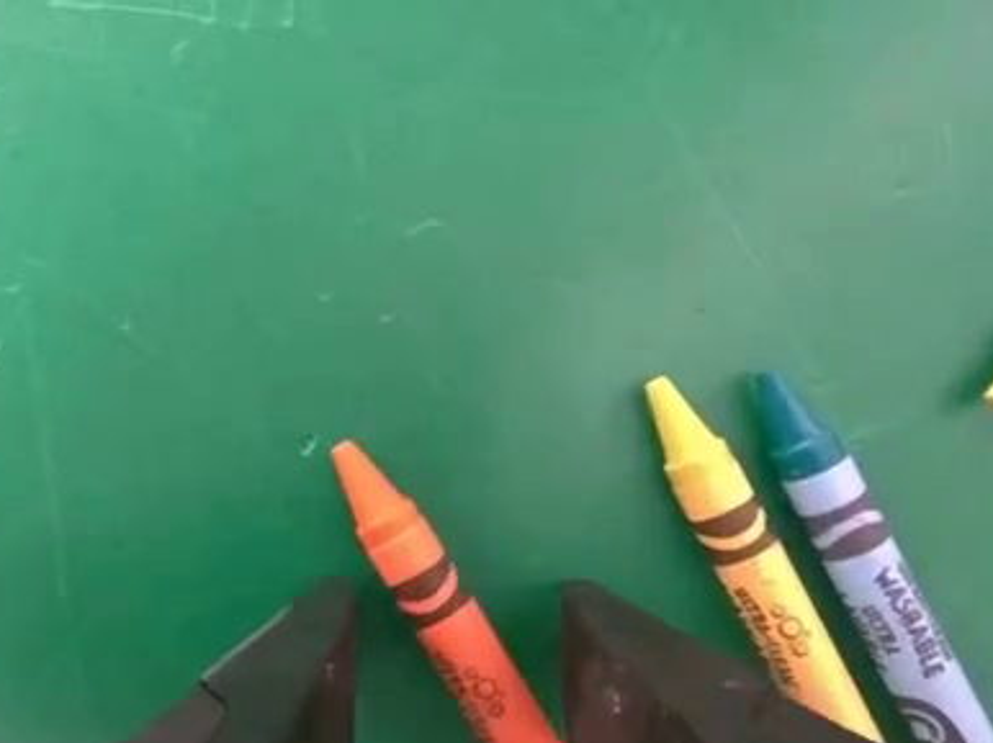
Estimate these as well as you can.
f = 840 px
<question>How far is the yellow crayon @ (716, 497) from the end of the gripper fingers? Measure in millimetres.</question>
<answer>35</answer>
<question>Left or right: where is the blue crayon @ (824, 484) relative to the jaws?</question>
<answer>right</answer>
